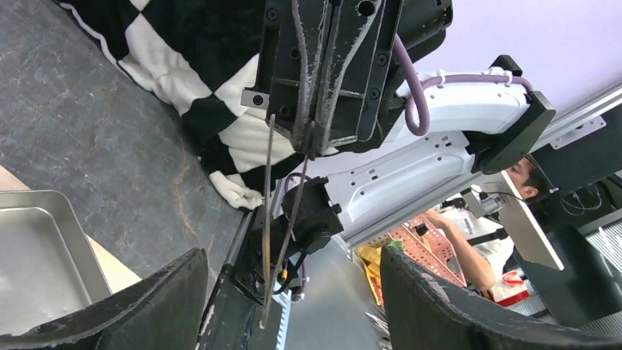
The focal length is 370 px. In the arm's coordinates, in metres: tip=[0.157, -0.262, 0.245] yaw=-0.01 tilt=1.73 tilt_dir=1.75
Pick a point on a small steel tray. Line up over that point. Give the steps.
Small steel tray: pixel (21, 267)
Spot straight below the gripper: below the image
Offset right in the image ≈ -0.061 m
Offset up in the image ≈ 0.097 m
Image right, in the arm's axes = (cos(yaw), sin(yaw)) = (cos(-0.01), sin(-0.01)) = (1.000, -0.010)
Image up, in the arm's axes = (-sin(yaw), cos(yaw)) = (0.010, 1.000)
Move = offset right × image right + offset up × image up = -0.061 × (1.000, -0.010) + 0.097 × (0.010, 1.000) = (-0.060, 0.098) m
New position = tip + move = (0.157, -0.262) + (-0.060, 0.098) = (0.097, -0.164) m
Length of the move = √((-0.060)² + 0.098²) = 0.115 m
Already lined up (within 0.02 m)? 0.115 ≥ 0.02, so no
